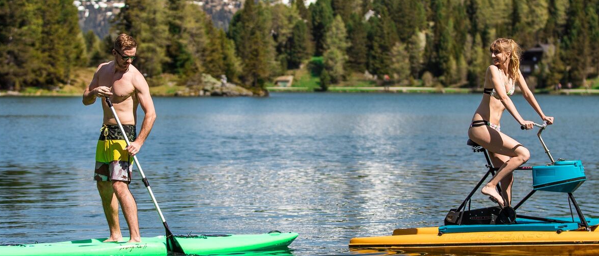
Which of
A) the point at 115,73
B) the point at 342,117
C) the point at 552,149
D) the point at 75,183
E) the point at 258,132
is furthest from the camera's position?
the point at 342,117

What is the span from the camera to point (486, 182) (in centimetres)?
2572

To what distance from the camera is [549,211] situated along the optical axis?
62.1ft

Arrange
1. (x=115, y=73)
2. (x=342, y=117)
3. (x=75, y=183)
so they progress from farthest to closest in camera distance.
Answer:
(x=342, y=117) > (x=75, y=183) > (x=115, y=73)

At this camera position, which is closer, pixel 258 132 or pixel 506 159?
pixel 506 159

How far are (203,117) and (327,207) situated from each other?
180 feet

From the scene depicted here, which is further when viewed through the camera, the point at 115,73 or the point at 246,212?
the point at 246,212

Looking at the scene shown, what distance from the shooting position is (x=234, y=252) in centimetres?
1409

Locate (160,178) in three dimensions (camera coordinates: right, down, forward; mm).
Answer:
(-3874, 1391, 26651)

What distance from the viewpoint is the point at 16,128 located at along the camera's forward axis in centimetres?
5227

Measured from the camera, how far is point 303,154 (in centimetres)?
3634

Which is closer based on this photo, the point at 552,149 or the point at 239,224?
the point at 239,224

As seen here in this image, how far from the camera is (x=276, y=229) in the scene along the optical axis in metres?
17.0

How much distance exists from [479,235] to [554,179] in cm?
141

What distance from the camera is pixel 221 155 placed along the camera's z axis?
3599 cm

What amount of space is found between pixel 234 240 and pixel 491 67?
4.54 m

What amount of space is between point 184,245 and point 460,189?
11336 mm

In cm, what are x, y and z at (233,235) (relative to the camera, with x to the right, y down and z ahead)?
(-101, 163, 1458)

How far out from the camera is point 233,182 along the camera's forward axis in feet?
84.5

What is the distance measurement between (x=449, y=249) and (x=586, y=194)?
31.8ft

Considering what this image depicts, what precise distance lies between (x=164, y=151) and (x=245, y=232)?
21055mm

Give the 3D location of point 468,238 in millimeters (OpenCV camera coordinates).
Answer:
(2460, 1606, 13857)

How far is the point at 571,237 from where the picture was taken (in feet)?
44.4
